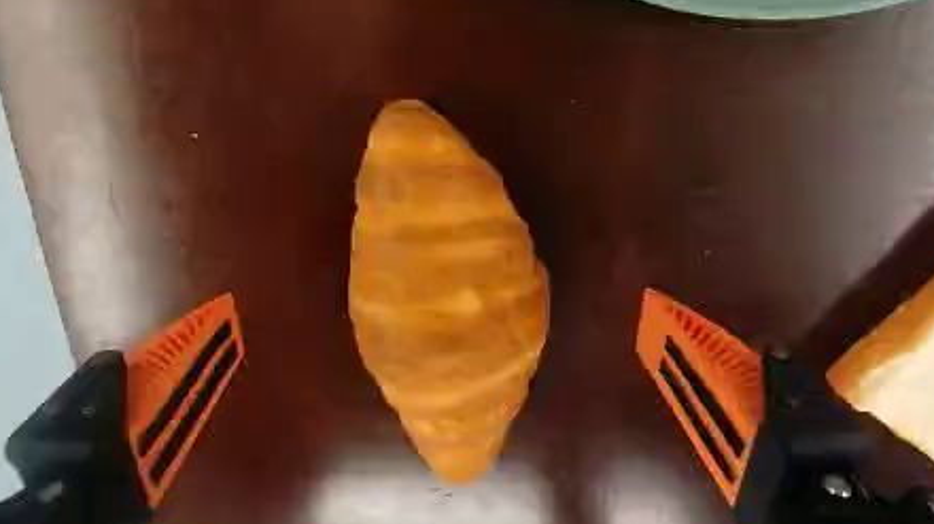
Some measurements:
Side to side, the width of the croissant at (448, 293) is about 6 cm.
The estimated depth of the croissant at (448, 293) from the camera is 15 cm.
